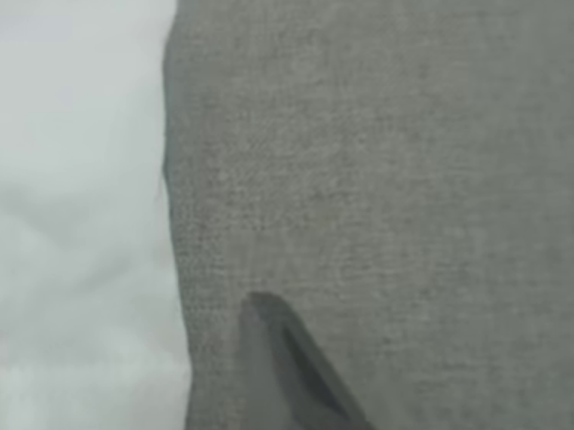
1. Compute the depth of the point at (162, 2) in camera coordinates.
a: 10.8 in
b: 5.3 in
b
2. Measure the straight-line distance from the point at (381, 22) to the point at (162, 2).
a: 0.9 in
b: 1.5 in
b
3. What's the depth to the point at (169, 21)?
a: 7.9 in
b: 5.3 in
b
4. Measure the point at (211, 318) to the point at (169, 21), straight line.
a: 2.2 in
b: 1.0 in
a
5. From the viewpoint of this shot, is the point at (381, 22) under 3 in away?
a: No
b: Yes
a
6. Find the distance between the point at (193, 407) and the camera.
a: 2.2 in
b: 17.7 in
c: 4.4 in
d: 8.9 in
c
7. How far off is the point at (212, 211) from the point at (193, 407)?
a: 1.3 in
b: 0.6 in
a
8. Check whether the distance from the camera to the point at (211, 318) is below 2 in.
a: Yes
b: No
b
